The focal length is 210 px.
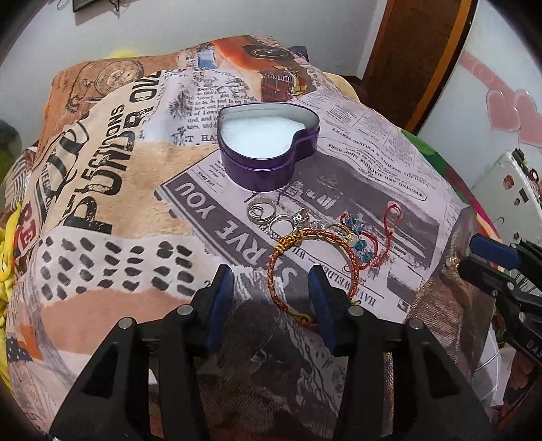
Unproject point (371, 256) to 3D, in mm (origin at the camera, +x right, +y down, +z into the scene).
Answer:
(71, 25, 134)

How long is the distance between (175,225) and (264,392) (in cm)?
11.9

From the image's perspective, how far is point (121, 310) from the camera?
8.2cm

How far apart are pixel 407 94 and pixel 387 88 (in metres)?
0.226

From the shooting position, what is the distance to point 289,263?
131 millimetres

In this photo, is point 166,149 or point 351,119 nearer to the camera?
point 166,149

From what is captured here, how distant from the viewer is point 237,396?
0.217ft

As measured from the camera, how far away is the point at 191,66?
439mm

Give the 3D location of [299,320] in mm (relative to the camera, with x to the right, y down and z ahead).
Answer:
(16, 57, 108)

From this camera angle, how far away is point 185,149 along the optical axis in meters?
0.192

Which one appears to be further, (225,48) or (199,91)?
(225,48)

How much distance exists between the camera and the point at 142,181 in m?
0.153

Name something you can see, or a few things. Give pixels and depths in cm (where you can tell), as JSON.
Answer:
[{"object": "open purple heart-shaped tin", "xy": [267, 149], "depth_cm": 16.7}, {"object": "orange-red braided bangle", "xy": [288, 268]}, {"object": "newspaper-print blanket", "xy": [101, 190], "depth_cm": 12.0}]

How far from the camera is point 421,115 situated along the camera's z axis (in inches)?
31.70

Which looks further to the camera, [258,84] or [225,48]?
[225,48]

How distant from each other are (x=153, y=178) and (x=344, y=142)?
19.8 cm

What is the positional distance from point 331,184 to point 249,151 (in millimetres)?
74

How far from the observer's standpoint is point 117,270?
100 millimetres
